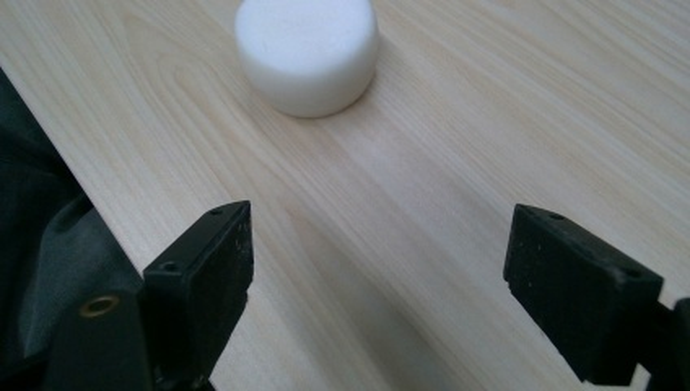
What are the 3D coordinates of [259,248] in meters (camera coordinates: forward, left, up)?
(0.158, 0.038, -0.024)

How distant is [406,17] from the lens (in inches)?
7.82

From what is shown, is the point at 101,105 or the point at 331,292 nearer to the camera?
the point at 331,292

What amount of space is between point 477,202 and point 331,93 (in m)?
0.08

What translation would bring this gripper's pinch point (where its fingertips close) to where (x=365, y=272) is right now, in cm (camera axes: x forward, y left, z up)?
(4.1, 0.0, -2.7)

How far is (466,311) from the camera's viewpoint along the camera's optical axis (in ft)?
0.48

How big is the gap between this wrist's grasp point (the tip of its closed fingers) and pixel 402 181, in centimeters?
5.9

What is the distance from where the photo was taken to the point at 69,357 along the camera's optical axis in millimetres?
50

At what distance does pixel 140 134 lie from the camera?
178mm

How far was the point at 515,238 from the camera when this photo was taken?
0.09 metres

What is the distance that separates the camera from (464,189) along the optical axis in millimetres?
165

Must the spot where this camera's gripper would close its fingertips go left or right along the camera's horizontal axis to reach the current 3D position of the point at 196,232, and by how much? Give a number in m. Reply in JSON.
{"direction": "left", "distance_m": 0.042}

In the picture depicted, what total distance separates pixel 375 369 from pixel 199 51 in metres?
0.18

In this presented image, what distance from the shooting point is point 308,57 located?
14.6 cm

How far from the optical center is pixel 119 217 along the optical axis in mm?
164

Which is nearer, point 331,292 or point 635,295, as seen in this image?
point 635,295

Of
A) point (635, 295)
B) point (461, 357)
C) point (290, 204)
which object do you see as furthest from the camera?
point (290, 204)

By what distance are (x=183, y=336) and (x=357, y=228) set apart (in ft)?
0.34

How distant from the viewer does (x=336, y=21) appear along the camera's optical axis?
15.1 centimetres

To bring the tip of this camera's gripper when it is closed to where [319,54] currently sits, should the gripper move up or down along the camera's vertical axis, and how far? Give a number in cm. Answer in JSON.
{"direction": "up", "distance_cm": 6.5}

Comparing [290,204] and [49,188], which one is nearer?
[290,204]

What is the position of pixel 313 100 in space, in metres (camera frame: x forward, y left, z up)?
(0.156, 0.014, 0.042)

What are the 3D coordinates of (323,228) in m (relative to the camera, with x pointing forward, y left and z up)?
(0.160, 0.010, -0.015)

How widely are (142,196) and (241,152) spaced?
0.166ft

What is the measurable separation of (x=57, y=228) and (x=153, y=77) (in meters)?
0.16

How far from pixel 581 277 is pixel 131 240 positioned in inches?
6.71

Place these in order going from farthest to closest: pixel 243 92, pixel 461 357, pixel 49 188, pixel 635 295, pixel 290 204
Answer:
pixel 49 188
pixel 243 92
pixel 290 204
pixel 461 357
pixel 635 295
